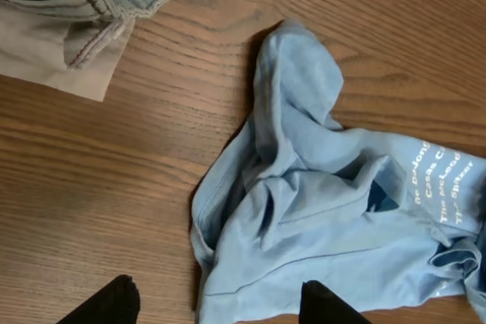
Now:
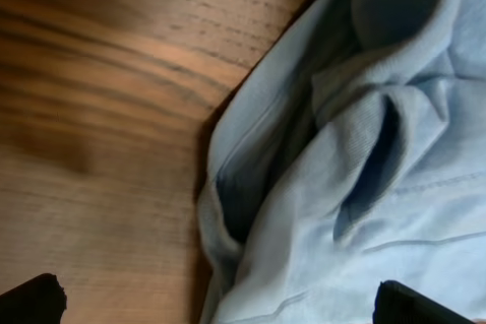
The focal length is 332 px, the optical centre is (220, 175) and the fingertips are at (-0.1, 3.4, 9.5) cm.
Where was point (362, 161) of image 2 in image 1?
[263, 209]
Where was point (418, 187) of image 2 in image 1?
[293, 220]
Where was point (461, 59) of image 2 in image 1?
[306, 161]
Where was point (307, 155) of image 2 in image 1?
[240, 207]
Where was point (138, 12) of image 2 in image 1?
[147, 143]
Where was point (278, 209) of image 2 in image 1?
[229, 234]
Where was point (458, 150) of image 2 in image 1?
[305, 202]
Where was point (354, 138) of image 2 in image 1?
[257, 199]
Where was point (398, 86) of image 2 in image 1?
[273, 178]
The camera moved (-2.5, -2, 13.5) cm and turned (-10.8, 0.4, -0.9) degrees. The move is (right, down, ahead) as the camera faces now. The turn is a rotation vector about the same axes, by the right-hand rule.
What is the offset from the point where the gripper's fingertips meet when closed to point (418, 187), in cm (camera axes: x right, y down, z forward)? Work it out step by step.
In image 1: (293, 220)
Lens distortion: small
With the camera's turn undone = (293, 220) rotated by (10.8, -0.4, 0.9) degrees = (290, 158)
Shift in x = 290 − 418 = -128 px
Pixels from centre = 290 − 220 = 70 px
Depth = (focal length × move right − pixels from centre × move ahead) / shift = (332 × (-2.5) − 70 × 13.5) / (-128) = (-830 − 945) / (-128) = -1775 / (-128) = 13.9 cm
Right of the camera = (x − centre x) × depth / focal length = (418 − 220) × 13.9 / 332 = 8.3 cm
Down from the camera = (y − centre y) × depth / focal length = (187 − 175) × 13.9 / 332 = 0.5 cm
From the fingertips = (right, down, depth) − fingertips = (8.3, 0.5, 13.9) − (-0.1, 3.4, 9.5) = (8.4, -2.9, 4.4) cm
Between the fingers? no
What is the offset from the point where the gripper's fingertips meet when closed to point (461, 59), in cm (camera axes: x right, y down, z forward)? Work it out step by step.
In image 1: (306, 161)
Lens distortion: small
With the camera's turn undone = (306, 161) rotated by (10.8, -0.4, 0.9) degrees = (306, 99)
Shift in x = 306 − 461 = -155 px
Pixels from centre = 306 − 220 = 86 px
Depth = (focal length × move right − pixels from centre × move ahead) / shift = (332 × (-2.5) − 86 × 13.5) / (-155) = (-830 − 1161) / (-155) = -1991 / (-155) = 12.8 cm
Right of the camera ≈ 9.4 cm
Down from the camera ≈ -4.6 cm
From the fingertips = (right, down, depth) − fingertips = (9.4, -4.6, 12.8) − (-0.1, 3.4, 9.5) = (9.5, -8.0, 3.3) cm
Between the fingers? no
